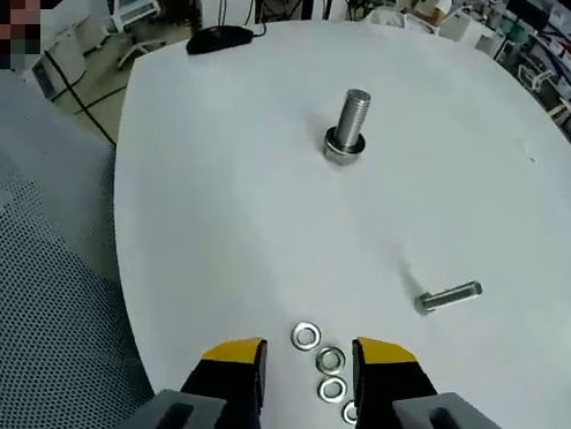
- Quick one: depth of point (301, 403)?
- about 12.4 cm
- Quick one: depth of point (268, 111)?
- about 24.5 cm
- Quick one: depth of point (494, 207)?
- about 20.2 cm
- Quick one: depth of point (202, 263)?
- about 16.8 cm
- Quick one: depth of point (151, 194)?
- about 19.4 cm
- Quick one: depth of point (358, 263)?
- about 17.0 cm
